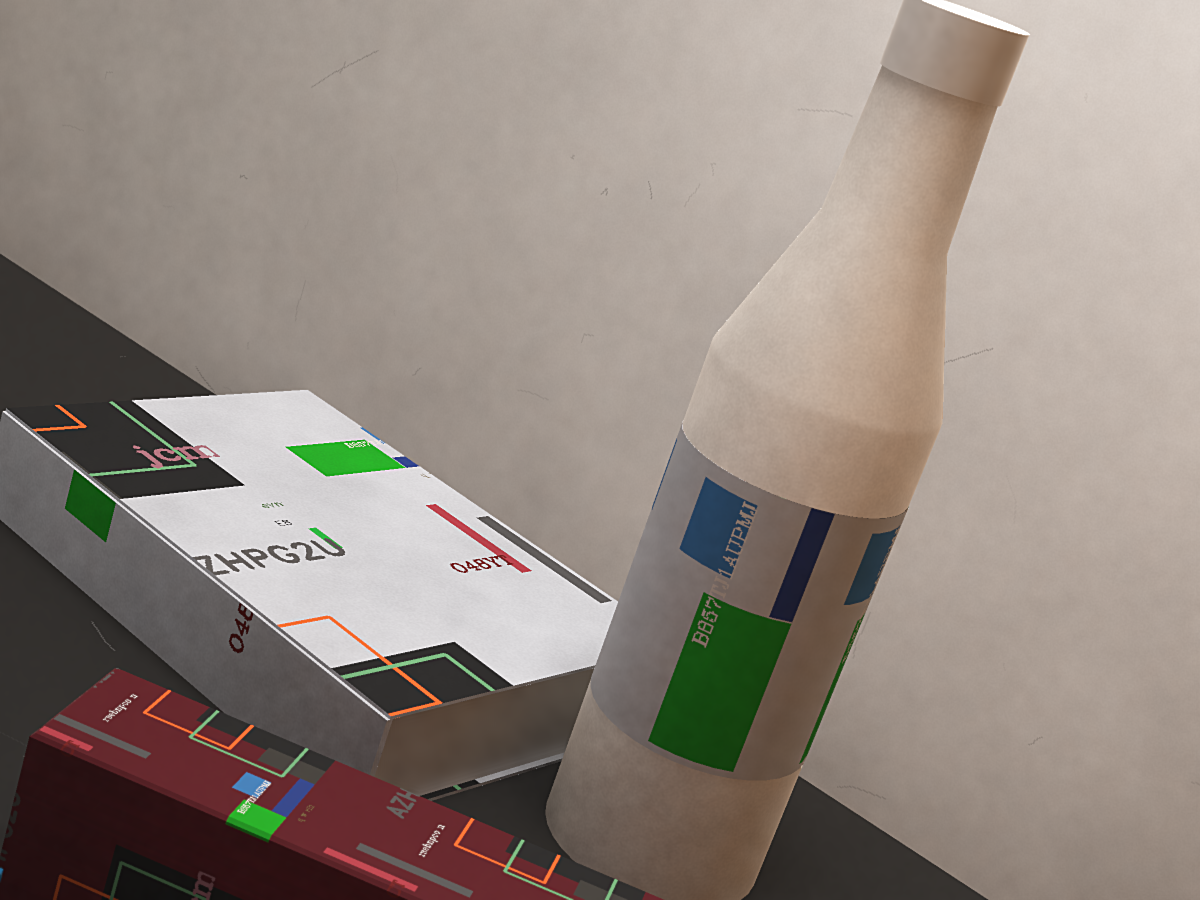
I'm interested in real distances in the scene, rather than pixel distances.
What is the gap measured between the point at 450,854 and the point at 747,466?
11.9 cm

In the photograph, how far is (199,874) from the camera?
378 millimetres

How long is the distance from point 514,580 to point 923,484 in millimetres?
257

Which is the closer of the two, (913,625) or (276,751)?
(276,751)

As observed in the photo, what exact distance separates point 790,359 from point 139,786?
174mm

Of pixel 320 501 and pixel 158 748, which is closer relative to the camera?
pixel 158 748

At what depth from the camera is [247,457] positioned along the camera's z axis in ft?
1.901

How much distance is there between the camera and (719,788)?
18.56 inches

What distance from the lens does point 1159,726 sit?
713 mm

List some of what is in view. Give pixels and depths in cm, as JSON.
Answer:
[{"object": "book", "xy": [312, 580], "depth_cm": 51.7}]

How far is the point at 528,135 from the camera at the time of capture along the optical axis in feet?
2.822

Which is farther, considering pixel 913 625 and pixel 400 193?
pixel 400 193

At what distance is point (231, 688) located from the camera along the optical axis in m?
0.499

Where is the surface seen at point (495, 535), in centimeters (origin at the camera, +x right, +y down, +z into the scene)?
(-3.2, 2.6, 58.4)

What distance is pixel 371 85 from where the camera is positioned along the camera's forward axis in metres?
0.913

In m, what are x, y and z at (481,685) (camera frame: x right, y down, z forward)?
(-0.031, 0.061, 0.492)

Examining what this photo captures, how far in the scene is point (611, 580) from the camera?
2.813 ft
